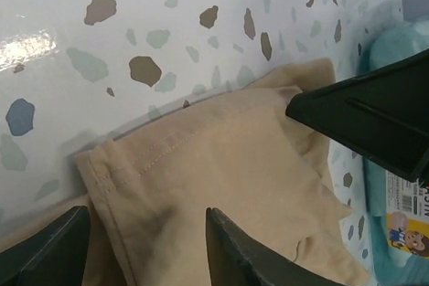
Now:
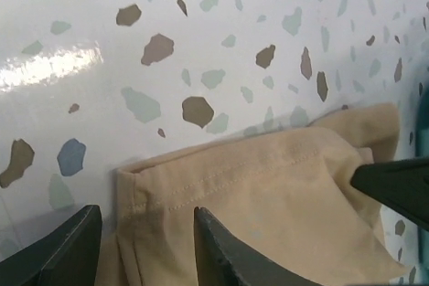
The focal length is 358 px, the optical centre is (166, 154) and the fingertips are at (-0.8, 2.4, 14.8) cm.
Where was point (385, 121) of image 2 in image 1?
[324, 77]
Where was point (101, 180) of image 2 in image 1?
[54, 139]
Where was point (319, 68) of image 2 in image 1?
[262, 28]
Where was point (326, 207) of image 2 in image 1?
[276, 157]
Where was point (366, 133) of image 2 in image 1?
[307, 88]
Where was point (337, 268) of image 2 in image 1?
[292, 214]
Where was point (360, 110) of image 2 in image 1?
[300, 65]
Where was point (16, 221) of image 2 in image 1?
out of view
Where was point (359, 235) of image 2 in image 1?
[307, 180]
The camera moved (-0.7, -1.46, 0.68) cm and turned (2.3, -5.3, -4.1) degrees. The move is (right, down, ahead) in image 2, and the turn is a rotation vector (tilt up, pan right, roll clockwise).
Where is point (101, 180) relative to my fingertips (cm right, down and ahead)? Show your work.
In image 1: (54, 139)
Lens distortion: small
With the camera's turn undone = (54, 139) rotated by (-2.3, 5.3, 4.1) degrees = (90, 147)
Shift in y = 147 − 180 = -33 px
Pixels from centre = 147 − 154 = -7 px
Depth = (focal length × move down − pixels from centre × move ahead) / shift = (358 × (-1.46) − (-7) × 0.68) / (-33) = (-522.68 − (-4.76)) / (-33) = -517.92 / (-33) = 15.7 cm
Right of the camera = (x − centre x) × depth / focal length = (101 − 166) × 15.7 / 358 = -2.9 cm
Down from the camera = (y − centre y) × depth / focal length = (180 − 154) × 15.7 / 358 = 1.1 cm
From the fingertips = (right, down, depth) − fingertips = (-2.9, 1.1, 15.7) − (-0.8, 2.4, 14.8) = (-2.1, -1.3, 0.9) cm
Would the fingertips close on that exact spot? no
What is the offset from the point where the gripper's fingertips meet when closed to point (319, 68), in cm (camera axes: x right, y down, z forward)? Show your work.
In image 1: (262, 28)
Lens distortion: small
With the camera's turn undone = (262, 28) rotated by (-2.3, 5.3, 4.1) degrees = (305, 49)
Shift in y = 49 − 68 = -19 px
Pixels from centre = 49 − 154 = -105 px
Depth = (focal length × move down − pixels from centre × move ahead) / shift = (358 × (-1.46) − (-105) × 0.68) / (-19) = (-522.68 − (-71.4)) / (-19) = -451.28 / (-19) = 23.8 cm
Right of the camera ≈ 10.3 cm
Down from the camera ≈ -5.8 cm
From the fingertips = (right, down, depth) − fingertips = (10.3, -5.8, 23.8) − (-0.8, 2.4, 14.8) = (11.1, -8.2, 9.0) cm
Would the fingertips close on that exact spot? no
